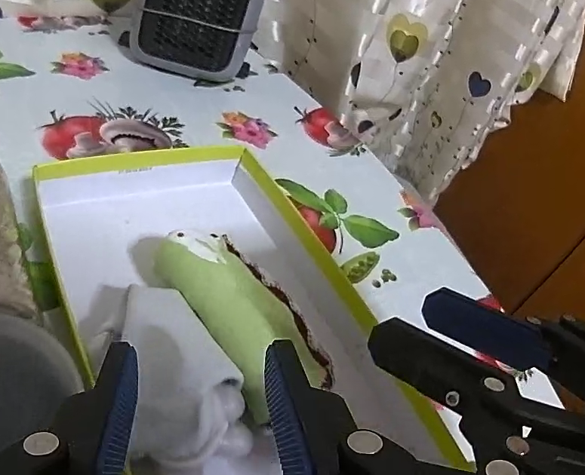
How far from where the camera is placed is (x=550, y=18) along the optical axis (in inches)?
27.61

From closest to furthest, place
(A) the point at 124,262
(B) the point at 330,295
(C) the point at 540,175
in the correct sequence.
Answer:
1. (A) the point at 124,262
2. (B) the point at 330,295
3. (C) the point at 540,175

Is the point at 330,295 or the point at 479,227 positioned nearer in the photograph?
the point at 330,295

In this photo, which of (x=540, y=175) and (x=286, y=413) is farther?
(x=540, y=175)

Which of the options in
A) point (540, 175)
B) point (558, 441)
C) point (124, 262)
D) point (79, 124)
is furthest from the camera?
point (540, 175)

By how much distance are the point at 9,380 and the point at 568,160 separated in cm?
100.5

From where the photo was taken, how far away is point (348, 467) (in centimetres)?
7.7

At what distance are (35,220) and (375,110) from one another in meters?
0.646

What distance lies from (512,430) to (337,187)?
0.300m

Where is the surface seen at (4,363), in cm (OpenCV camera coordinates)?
(-9.8, 4.5, 13.5)

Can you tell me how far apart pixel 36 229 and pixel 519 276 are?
0.987 meters

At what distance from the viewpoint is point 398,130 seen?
0.973 metres

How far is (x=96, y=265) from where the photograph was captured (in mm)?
243

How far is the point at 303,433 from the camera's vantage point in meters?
0.085

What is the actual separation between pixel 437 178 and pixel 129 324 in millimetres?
903

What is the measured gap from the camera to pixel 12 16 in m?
0.413

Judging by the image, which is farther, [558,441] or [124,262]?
[124,262]

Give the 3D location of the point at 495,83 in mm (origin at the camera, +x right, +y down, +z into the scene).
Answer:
(398, -284, 793)

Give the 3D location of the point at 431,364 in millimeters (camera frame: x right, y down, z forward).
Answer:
(46, 41, 143)

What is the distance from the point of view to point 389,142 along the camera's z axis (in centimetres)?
97.0

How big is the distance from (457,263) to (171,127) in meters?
0.266

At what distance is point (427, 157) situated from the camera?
3.222ft

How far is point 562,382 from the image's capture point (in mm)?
165
